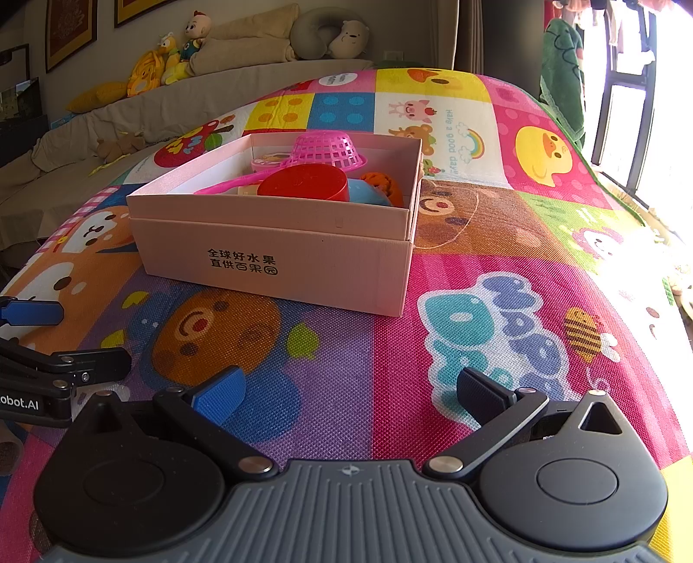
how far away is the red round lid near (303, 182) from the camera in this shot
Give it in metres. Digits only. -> 0.214
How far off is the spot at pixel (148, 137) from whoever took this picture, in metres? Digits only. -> 1.179
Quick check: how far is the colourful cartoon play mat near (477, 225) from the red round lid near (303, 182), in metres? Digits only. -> 0.172
